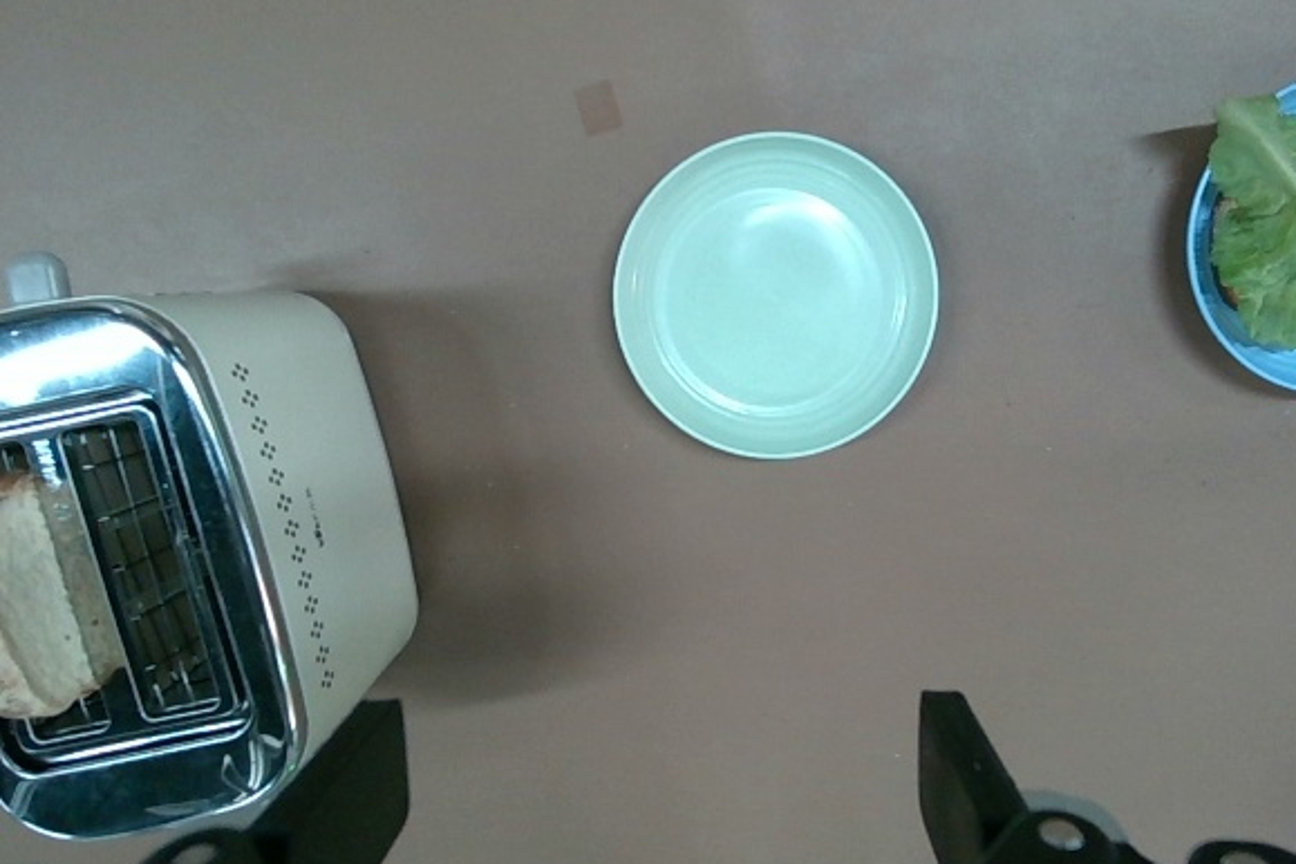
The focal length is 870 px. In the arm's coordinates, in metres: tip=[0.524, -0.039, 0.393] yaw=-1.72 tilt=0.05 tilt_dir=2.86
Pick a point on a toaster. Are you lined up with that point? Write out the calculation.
Toaster: pixel (202, 426)
Spot straight below the gripper: (711, 397)
Error right in the picture ≈ -0.221 m
Error up in the picture ≈ 0.018 m, after correcting for the viewing angle (in raw pixels, the point is below the landing spot)
Picture right, in the arm's axes = (cos(yaw), sin(yaw)) = (cos(-1.72), sin(-1.72)) = (-0.149, -0.989)
Picture up, in the arm's axes = (-sin(yaw), cos(yaw)) = (0.989, -0.149)
Move = error right · picture right + error up · picture up = -0.221 · (-0.149, -0.989) + 0.018 · (0.989, -0.149) = (0.051, 0.216) m
Target = tip + move = (0.524, -0.039) + (0.051, 0.216) = (0.575, 0.177) m
Distance to move = √(0.051² + 0.216²) = 0.222 m
Lined up (within 0.02 m)? 0.222 ≥ 0.02, so no
